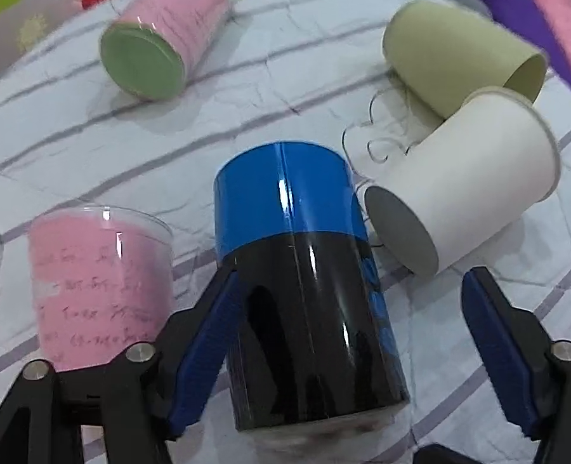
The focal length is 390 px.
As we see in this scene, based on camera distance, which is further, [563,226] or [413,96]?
[413,96]

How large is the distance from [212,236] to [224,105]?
9.8 centimetres

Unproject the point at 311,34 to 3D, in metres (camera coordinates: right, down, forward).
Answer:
(0.018, -0.162, 0.295)

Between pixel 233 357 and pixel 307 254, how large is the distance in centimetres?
4.6

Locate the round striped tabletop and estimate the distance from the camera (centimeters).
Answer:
[40, 148], 22.7 centimeters

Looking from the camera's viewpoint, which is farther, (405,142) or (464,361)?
(405,142)

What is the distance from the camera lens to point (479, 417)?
15.4 centimetres

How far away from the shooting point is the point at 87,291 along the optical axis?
12.7 cm

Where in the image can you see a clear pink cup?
(99, 280)

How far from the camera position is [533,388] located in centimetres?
6.4

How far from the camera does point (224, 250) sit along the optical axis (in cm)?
15.2

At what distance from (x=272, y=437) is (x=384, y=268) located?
10.6cm

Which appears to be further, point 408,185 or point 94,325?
point 408,185

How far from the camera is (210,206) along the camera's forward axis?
21.2cm

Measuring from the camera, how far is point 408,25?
0.750 feet

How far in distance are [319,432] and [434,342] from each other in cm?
8.2

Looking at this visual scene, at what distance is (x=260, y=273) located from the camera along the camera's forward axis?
135 millimetres

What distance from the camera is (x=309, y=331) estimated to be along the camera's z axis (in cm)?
12.1

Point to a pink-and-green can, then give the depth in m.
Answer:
(174,33), 0.214 m

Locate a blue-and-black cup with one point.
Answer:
(305, 287)

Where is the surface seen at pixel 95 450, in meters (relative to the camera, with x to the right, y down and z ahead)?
(-0.091, 0.104, 0.146)
